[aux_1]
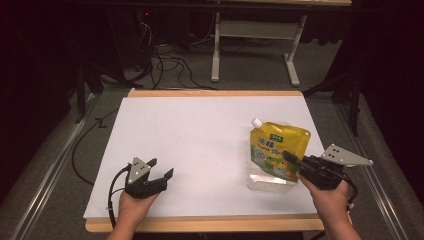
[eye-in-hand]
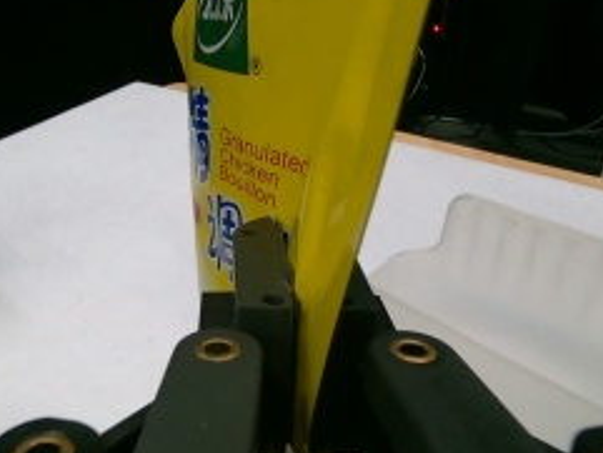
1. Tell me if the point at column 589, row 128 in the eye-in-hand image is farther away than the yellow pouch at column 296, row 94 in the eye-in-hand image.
Yes.
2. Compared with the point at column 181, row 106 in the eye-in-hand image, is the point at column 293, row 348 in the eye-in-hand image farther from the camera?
No.
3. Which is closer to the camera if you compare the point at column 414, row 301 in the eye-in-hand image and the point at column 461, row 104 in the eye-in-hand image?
The point at column 414, row 301 in the eye-in-hand image.
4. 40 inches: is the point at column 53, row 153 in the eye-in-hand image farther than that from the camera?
No.
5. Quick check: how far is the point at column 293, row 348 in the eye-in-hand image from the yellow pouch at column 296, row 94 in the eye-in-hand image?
1.6 inches.
